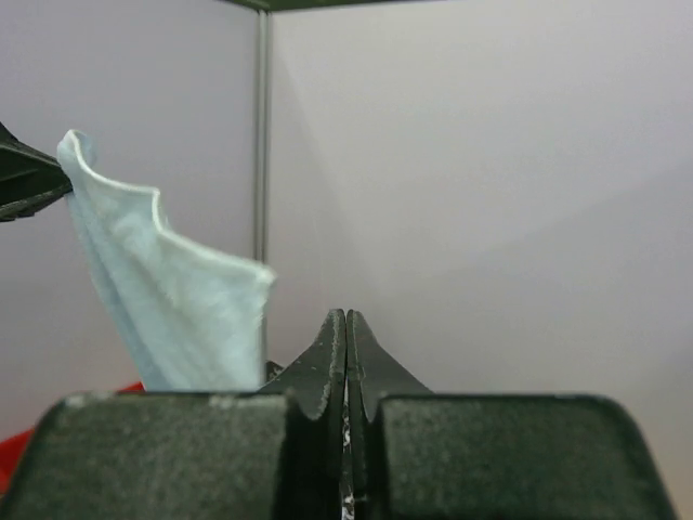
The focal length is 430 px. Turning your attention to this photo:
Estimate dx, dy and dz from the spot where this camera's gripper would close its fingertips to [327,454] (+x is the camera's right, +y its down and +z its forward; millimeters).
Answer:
(-1, 5, -95)

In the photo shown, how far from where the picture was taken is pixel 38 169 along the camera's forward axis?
361mm

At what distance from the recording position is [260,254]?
118.6cm

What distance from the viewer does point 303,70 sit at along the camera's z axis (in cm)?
99.8

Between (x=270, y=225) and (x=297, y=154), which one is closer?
(x=297, y=154)

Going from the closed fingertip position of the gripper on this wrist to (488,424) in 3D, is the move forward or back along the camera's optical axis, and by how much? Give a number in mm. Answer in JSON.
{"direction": "back", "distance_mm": 116}

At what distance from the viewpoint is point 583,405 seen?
0.034 meters

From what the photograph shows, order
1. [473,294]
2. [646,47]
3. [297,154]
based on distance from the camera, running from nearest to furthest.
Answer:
[646,47], [473,294], [297,154]

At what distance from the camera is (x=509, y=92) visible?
736mm

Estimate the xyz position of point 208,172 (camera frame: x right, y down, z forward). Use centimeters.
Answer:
(-33.9, -21.9, 100.7)

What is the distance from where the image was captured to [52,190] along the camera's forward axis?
365 mm

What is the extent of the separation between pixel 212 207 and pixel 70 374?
47.2cm

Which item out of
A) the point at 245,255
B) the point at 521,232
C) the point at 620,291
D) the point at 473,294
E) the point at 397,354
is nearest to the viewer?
the point at 620,291

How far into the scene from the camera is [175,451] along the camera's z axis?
0.031 metres

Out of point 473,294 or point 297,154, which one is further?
point 297,154

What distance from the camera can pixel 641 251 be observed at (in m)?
0.660

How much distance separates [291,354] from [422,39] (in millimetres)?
873

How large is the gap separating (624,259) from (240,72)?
898 millimetres

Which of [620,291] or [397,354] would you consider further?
[397,354]

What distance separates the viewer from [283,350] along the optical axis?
1257 millimetres

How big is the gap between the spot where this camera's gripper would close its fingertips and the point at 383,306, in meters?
0.847

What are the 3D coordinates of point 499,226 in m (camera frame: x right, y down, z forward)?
(0.278, -0.070, 0.790)

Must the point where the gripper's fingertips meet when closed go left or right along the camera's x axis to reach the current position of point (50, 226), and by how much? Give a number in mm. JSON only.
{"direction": "left", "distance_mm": 556}

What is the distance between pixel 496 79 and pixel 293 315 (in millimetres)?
770

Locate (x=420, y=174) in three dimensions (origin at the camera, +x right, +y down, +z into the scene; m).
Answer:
(0.143, -0.183, 0.866)

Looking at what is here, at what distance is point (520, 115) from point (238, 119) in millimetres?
652

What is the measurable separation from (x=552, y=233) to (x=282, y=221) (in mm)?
673
